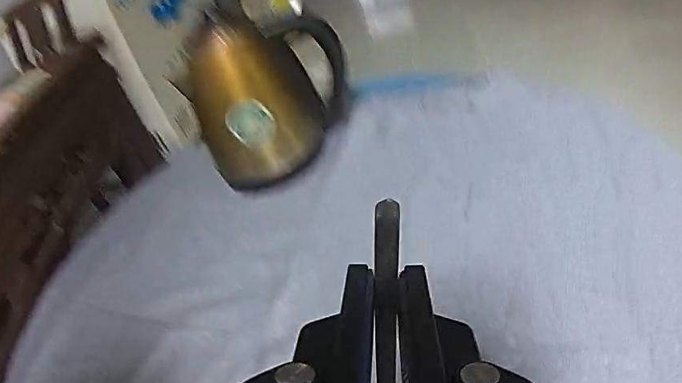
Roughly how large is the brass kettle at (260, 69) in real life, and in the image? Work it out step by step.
Real size ≈ 20.8 cm
Endpoints: (232, 16), (309, 162)
Size in pixels = sqrt((309 - 232)^2 + (162 - 16)^2) = 165 px
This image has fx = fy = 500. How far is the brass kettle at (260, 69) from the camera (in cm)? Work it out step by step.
Distance = focal length * real size / size in pixels = 500 * 20.8 / 165 = 63.0 cm
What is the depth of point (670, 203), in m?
0.448
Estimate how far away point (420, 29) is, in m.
2.380
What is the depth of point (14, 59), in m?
1.526
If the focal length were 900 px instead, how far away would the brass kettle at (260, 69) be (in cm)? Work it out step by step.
Distance = focal length * real size / size in pixels = 900 * 20.8 / 165 = 113.5 cm
